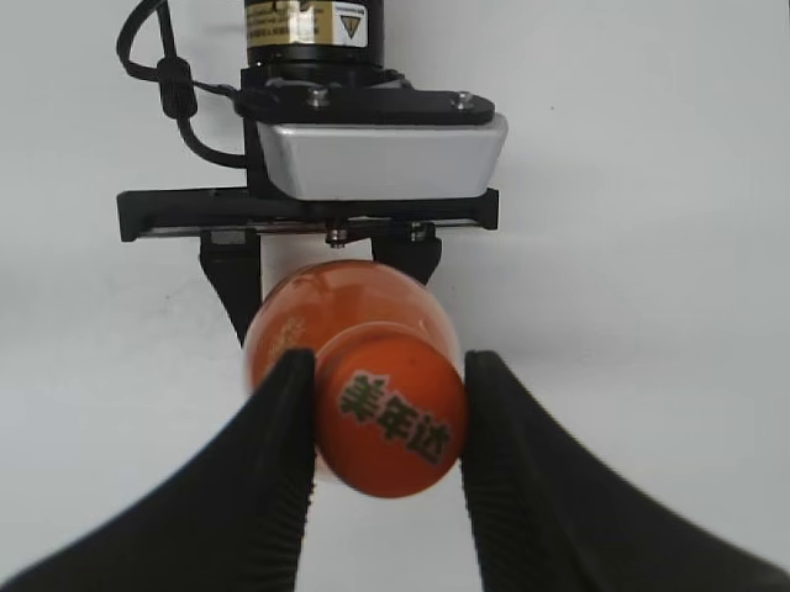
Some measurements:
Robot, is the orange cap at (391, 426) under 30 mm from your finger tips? yep
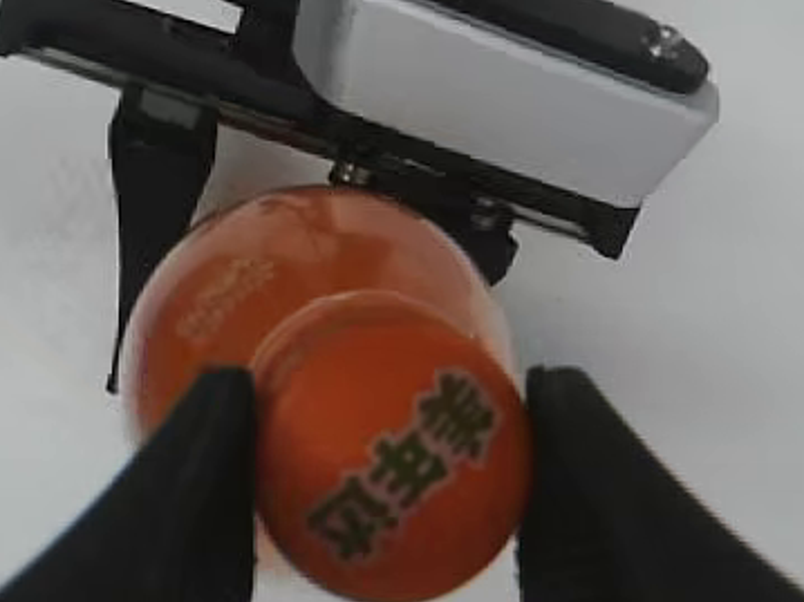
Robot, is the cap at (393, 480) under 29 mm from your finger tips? yep
